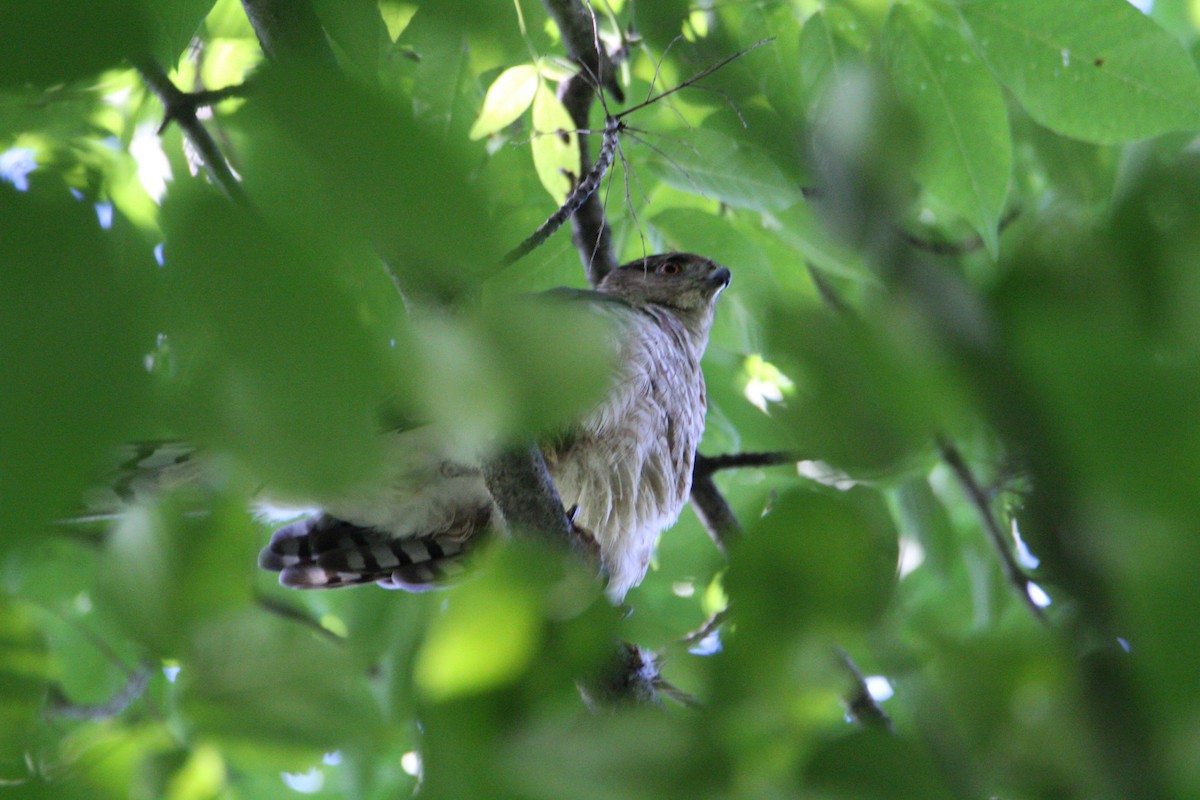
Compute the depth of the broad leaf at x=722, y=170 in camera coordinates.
92.0 centimeters
